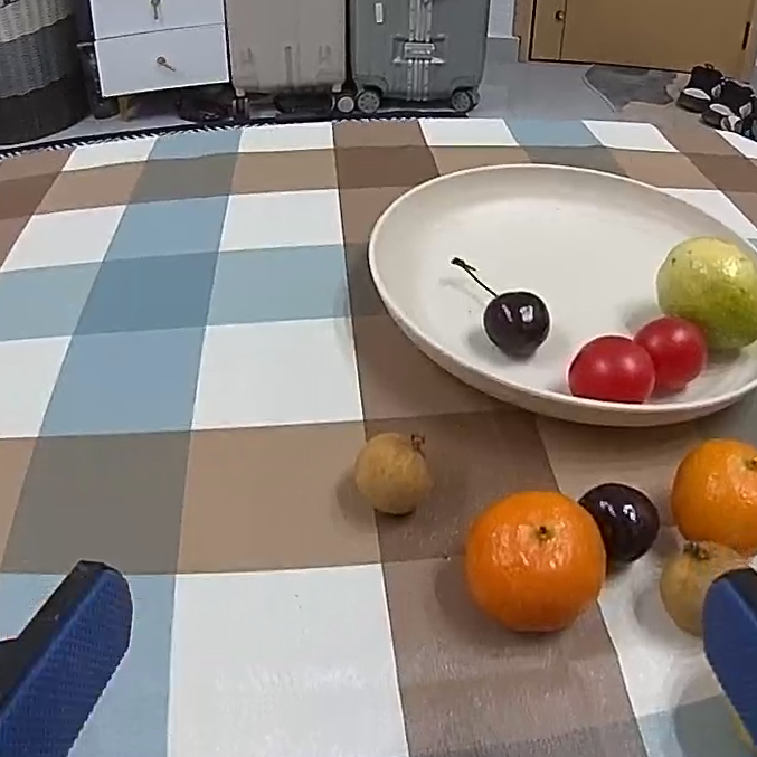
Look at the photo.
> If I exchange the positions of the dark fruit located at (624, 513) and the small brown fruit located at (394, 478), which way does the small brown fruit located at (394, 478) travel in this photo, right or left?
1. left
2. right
2.
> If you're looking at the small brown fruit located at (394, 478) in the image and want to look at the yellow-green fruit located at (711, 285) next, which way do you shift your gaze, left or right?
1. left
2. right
2.
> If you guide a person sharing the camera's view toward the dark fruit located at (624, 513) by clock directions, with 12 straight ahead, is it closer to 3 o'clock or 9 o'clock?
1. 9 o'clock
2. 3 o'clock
2.
